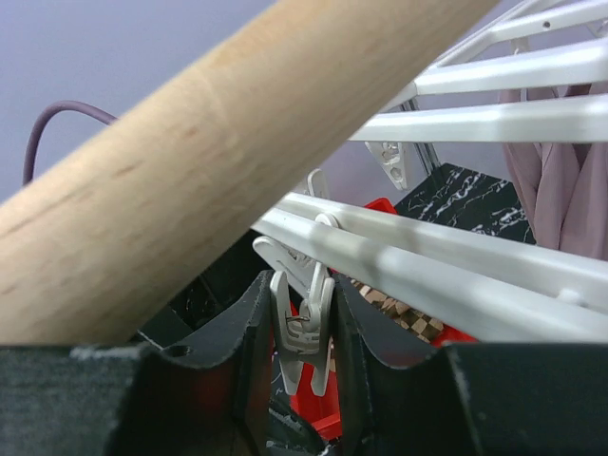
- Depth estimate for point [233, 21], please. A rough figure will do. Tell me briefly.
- It's 654mm away.
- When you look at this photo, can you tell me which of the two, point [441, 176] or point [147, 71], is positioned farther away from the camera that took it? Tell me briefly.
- Point [441, 176], I'd say.
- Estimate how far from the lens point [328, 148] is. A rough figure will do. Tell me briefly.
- Looks like 76mm.
